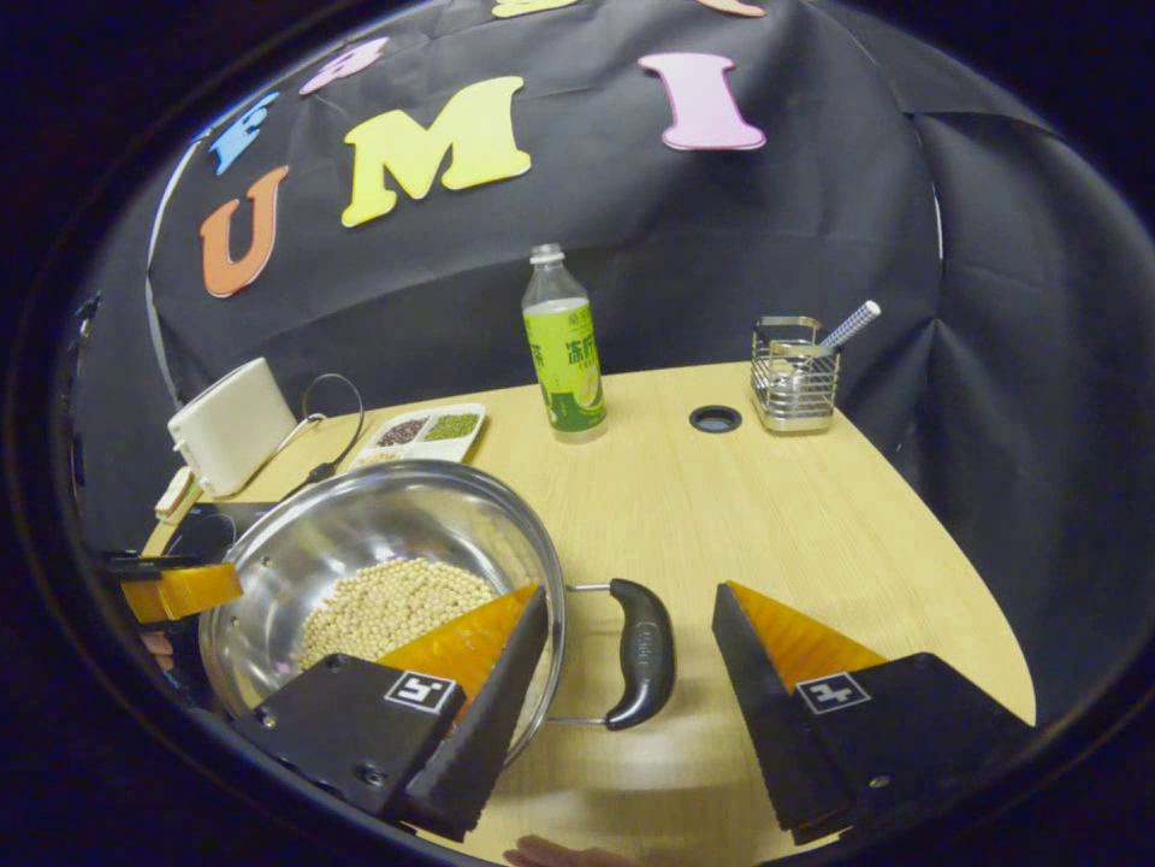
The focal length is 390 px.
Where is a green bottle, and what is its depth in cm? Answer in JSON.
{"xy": [558, 314], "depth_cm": 31.4}
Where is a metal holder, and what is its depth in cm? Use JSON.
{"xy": [794, 369], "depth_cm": 32.4}
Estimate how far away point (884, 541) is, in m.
0.226
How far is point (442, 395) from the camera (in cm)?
64.1
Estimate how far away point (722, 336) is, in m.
0.624
